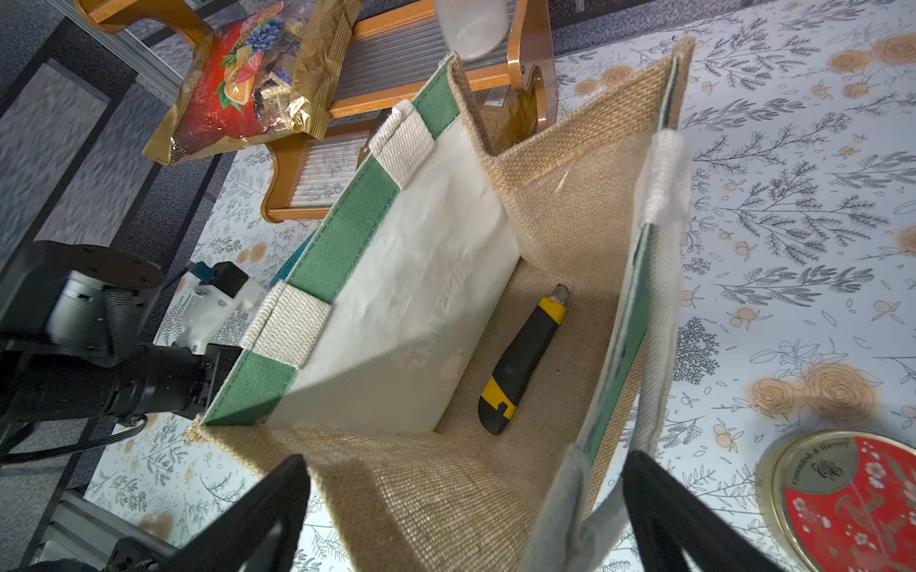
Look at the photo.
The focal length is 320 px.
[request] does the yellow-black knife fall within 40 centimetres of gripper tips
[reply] Yep
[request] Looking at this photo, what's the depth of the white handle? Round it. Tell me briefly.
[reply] 12 centimetres.
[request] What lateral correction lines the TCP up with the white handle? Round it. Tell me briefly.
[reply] About 7 centimetres to the right, I think.
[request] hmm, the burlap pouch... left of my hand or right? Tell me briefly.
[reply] Right, as far as I can tell.
